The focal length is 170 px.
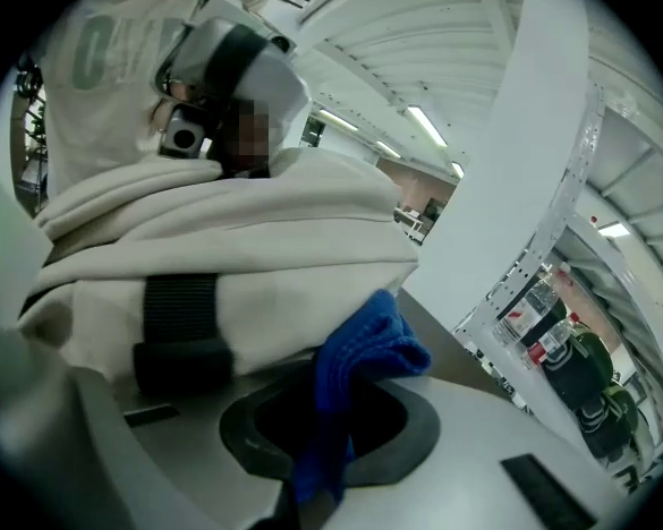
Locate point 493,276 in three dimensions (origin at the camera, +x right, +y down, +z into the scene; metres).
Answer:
(0.380, 0.023, 0.309)

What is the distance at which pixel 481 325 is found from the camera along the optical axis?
39.1 centimetres

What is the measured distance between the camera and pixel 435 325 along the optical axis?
0.299 m

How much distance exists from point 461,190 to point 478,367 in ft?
1.314

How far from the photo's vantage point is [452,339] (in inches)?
10.88

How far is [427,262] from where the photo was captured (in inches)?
17.29

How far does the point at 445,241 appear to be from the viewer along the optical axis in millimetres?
396

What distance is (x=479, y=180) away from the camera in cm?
31.1

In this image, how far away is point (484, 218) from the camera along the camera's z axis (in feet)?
1.036

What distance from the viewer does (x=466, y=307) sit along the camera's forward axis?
0.362 m

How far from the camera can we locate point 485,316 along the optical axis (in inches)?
15.05

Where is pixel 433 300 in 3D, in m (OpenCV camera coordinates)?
(0.288, 0.098, 0.432)

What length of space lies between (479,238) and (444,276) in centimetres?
13.3

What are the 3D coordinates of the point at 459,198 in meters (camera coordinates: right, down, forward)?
(0.320, -0.171, 0.357)
